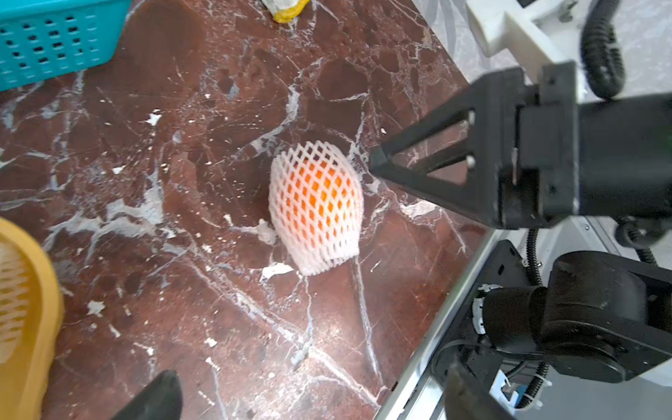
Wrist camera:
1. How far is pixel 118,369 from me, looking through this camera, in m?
0.198
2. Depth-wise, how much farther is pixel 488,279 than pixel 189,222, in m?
0.139
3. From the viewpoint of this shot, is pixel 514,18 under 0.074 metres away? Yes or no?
no
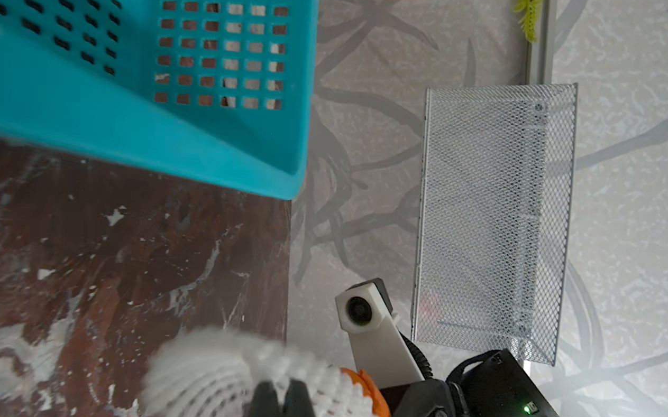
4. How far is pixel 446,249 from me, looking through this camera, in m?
0.635
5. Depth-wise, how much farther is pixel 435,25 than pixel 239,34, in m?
0.424
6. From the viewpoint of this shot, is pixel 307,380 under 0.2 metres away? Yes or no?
yes
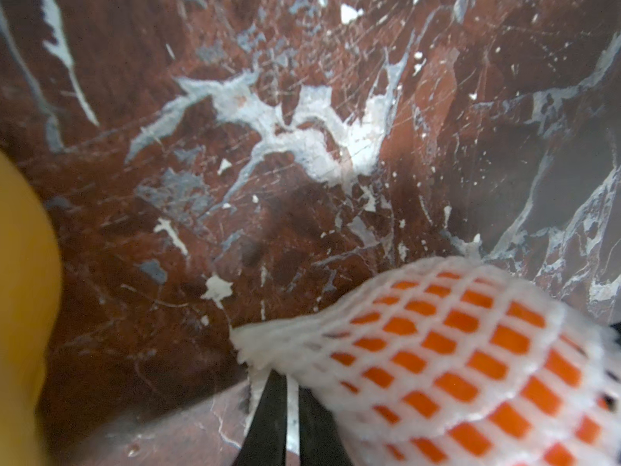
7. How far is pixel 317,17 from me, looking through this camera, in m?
0.081
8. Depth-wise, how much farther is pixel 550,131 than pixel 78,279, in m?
0.082
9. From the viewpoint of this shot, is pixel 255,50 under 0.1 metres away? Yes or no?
yes
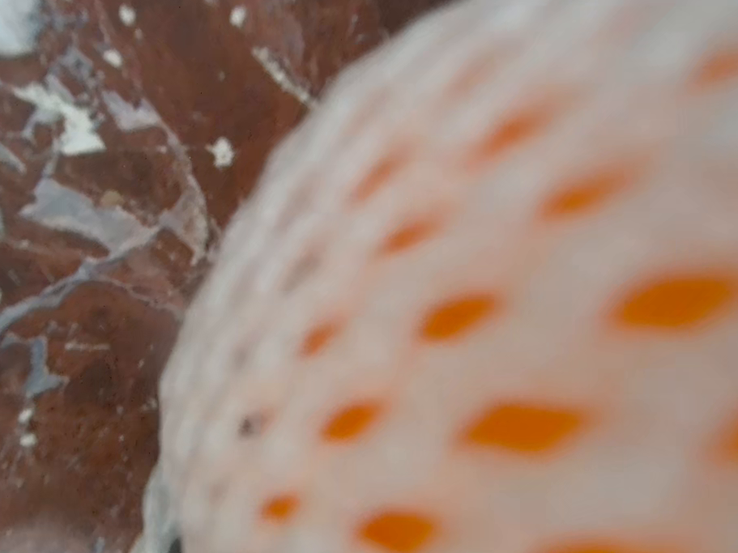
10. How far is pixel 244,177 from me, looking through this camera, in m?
0.078
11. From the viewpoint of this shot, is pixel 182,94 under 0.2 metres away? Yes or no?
yes
